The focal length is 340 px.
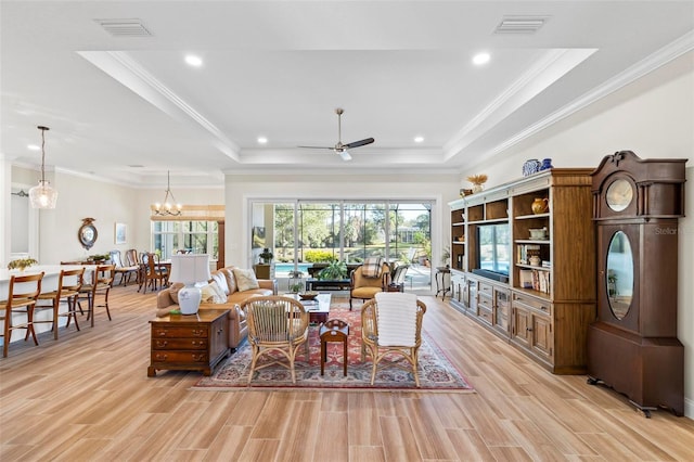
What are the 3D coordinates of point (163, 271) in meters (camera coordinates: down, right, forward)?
(1.10, -4.96, 9.26)

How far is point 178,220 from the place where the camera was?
10750 millimetres

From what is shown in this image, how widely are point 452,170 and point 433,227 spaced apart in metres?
1.41

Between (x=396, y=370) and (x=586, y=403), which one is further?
(x=396, y=370)

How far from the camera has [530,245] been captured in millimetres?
4566

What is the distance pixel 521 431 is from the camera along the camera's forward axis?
261cm

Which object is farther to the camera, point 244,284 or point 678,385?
point 244,284

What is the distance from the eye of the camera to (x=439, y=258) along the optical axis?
26.8 feet

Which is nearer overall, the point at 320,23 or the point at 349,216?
the point at 320,23

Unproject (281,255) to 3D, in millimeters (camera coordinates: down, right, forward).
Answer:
(597, -1606, 8398)

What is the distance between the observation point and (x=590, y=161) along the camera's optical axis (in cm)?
395

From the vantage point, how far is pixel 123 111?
174 inches

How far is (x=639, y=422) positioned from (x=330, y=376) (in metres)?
2.63

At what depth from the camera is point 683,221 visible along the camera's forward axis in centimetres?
288

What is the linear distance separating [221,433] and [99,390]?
5.24 feet

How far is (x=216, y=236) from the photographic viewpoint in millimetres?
11008

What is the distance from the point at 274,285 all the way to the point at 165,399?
335cm

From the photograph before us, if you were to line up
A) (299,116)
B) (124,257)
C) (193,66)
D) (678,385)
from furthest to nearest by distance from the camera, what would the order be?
1. (124,257)
2. (299,116)
3. (193,66)
4. (678,385)

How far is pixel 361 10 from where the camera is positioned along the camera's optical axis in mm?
2365

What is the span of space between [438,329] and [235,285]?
3534mm

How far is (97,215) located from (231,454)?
946 cm

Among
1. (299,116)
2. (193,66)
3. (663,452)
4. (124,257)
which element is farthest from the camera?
(124,257)

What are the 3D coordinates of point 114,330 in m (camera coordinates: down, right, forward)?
(1.56, -3.65, 5.39)
